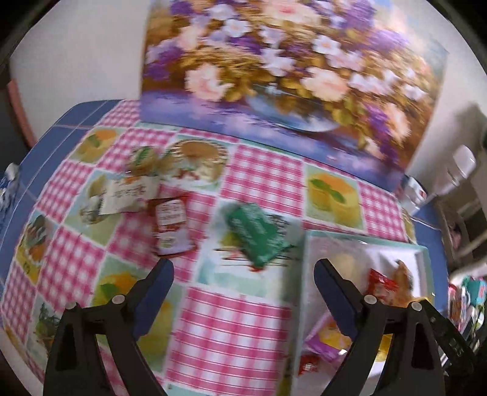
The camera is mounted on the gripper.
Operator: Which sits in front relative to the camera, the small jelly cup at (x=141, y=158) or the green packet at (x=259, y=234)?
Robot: The green packet.
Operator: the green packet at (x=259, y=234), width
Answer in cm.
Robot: 4.7 centimetres.
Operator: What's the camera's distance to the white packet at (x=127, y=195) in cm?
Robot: 22.0 centimetres.
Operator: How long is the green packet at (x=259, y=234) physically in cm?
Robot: 7.5 centimetres.
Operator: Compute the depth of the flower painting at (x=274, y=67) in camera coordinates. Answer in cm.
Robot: 23.3 centimetres.
